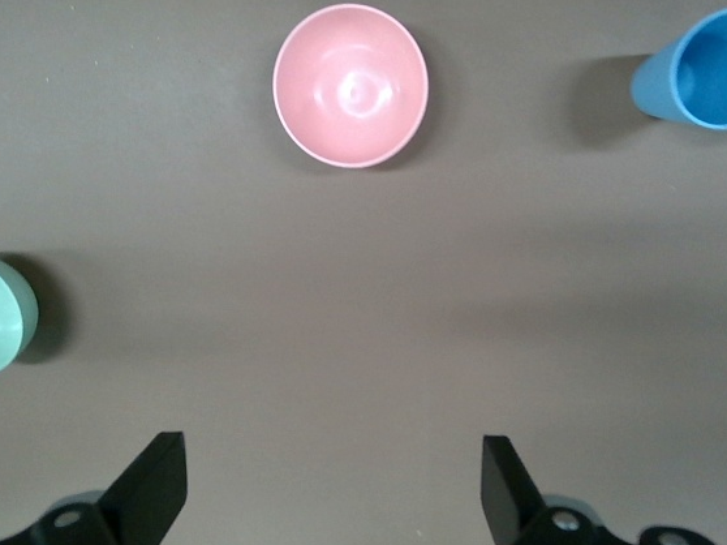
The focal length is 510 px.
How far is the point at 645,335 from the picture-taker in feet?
1.689

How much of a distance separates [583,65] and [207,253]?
16.41 inches

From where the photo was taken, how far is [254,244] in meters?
0.535

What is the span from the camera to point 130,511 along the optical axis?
0.387ft

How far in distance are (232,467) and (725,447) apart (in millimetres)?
553

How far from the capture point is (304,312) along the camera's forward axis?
1.797 ft

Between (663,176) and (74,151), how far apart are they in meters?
0.596

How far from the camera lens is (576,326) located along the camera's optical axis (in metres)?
0.520

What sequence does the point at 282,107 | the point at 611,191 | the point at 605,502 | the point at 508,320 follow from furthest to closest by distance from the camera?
the point at 605,502 > the point at 508,320 > the point at 611,191 > the point at 282,107

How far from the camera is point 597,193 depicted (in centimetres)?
48.5

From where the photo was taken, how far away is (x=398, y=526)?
604 mm

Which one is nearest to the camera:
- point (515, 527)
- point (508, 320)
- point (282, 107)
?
point (515, 527)

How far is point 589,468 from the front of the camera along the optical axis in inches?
22.02

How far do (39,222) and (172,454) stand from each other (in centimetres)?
52.2

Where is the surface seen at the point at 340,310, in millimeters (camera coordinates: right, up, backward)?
(-24, -41, -543)

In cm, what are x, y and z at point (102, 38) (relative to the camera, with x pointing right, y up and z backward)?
(-26.0, 23.3, -49.7)

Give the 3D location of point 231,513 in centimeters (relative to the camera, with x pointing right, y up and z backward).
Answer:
(-16.3, -29.6, -62.5)

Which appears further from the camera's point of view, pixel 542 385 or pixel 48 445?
pixel 48 445

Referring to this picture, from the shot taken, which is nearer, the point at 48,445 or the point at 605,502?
the point at 605,502

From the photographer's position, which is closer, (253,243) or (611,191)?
(611,191)

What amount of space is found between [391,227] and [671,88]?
266mm

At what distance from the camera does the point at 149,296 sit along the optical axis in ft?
1.848

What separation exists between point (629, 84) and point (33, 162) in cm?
60.8
